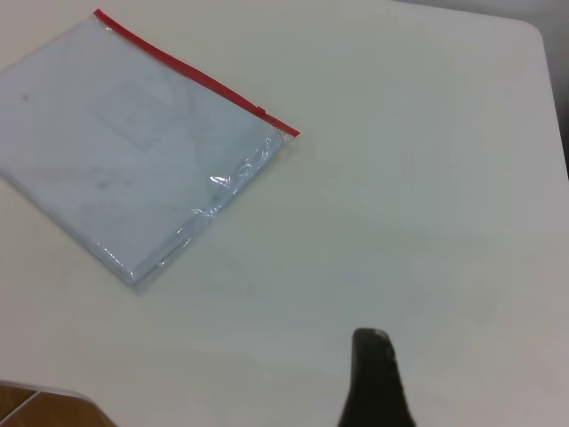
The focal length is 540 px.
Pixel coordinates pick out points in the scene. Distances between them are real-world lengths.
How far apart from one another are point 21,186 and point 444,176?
43.1 centimetres

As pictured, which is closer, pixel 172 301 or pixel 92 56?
pixel 172 301

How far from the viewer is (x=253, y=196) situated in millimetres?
548

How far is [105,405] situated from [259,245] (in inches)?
7.49

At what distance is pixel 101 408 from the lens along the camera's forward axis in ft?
1.440

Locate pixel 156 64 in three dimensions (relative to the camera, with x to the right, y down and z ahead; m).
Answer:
(-0.144, -0.180, 0.637)

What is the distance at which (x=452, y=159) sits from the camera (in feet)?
1.916

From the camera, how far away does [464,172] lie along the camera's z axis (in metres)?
0.576

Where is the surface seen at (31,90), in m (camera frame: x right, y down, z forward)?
(-0.275, -0.142, 0.606)

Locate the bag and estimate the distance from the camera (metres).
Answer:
(132, 151), 0.571 metres

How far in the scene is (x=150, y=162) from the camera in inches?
22.24

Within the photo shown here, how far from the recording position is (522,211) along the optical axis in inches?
21.82

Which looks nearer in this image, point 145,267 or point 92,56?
point 145,267

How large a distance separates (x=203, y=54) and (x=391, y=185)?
0.276 meters

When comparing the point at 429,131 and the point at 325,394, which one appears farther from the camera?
the point at 429,131

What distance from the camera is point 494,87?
644 mm

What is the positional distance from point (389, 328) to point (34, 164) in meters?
0.388

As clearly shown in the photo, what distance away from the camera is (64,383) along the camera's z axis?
447 mm
